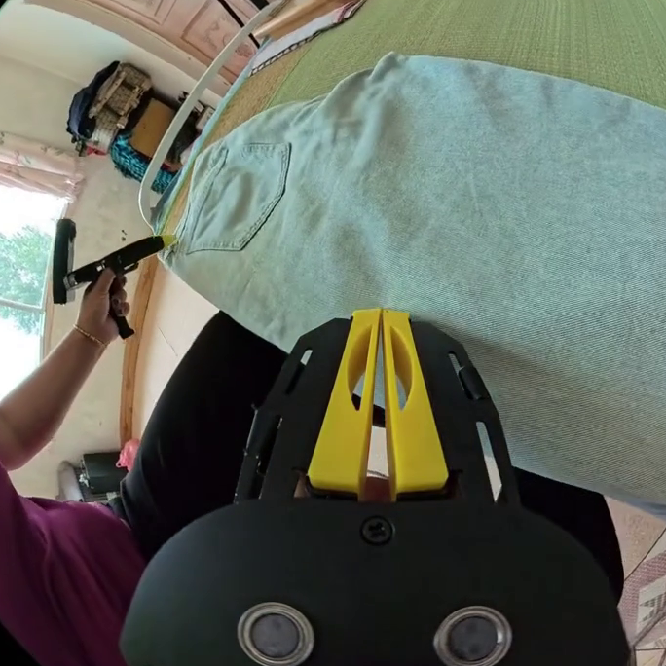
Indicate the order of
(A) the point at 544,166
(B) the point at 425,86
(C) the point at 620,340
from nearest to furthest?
(C) the point at 620,340 → (A) the point at 544,166 → (B) the point at 425,86

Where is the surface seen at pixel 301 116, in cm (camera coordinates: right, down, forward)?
(-5.5, -29.1, 30.3)

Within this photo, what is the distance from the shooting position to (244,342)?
0.352 meters

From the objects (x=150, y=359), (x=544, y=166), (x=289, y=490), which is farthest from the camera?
(x=150, y=359)

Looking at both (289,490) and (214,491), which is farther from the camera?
(214,491)

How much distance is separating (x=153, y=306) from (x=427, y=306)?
10.032 ft

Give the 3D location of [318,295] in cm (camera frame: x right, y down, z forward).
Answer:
(-1.3, -3.3, 24.4)

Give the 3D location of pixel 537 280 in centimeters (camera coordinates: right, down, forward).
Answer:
(12.2, -3.1, 13.1)

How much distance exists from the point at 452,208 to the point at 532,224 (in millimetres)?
61

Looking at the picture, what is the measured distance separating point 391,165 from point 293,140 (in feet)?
0.565

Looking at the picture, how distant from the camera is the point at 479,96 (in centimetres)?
16.5

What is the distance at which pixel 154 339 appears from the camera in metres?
2.412

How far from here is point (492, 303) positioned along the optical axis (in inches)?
5.84

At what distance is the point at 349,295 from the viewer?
22.6 cm

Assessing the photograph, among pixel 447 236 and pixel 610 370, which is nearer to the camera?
pixel 610 370

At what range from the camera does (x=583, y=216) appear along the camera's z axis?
11.3 cm

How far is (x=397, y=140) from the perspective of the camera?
0.721 ft

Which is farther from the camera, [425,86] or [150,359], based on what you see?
[150,359]

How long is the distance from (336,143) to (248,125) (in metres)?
0.216

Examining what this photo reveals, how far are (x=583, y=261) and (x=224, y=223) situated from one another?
1.359 feet

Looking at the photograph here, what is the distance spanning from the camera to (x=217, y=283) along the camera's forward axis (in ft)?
1.116

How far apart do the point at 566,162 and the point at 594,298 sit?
0.335ft

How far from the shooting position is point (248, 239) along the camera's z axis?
0.324 metres
